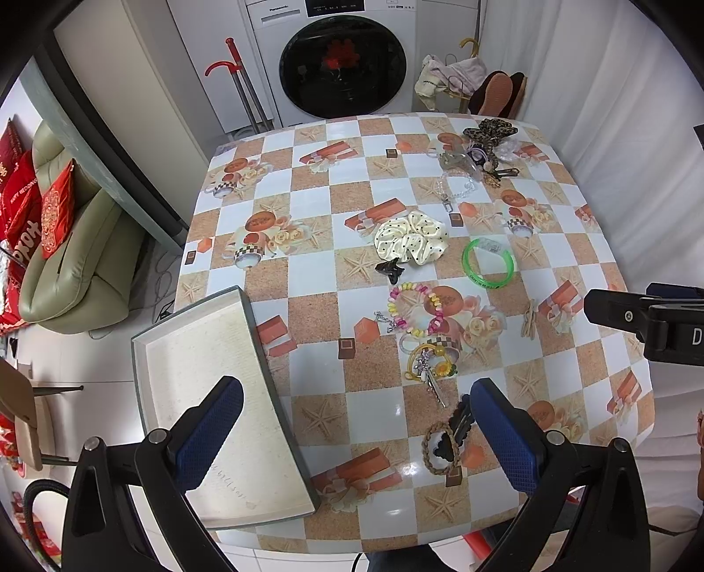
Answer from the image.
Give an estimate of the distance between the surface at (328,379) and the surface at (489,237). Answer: around 0.308m
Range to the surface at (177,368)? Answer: around 0.323m
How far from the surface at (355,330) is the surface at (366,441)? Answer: around 0.135m
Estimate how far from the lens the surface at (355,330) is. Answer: around 0.334m
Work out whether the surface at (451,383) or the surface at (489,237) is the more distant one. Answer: the surface at (489,237)
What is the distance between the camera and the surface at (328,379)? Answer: around 0.314m
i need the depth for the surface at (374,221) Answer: around 0.391m
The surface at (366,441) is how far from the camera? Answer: around 0.284m
